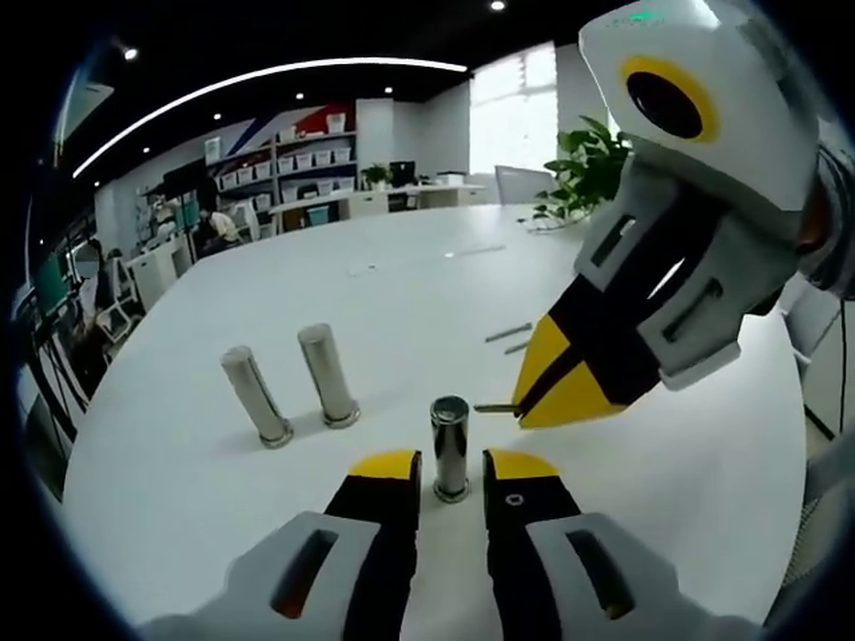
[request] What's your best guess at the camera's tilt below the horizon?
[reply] 29 deg
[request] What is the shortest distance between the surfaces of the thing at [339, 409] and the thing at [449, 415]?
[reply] 7.0cm
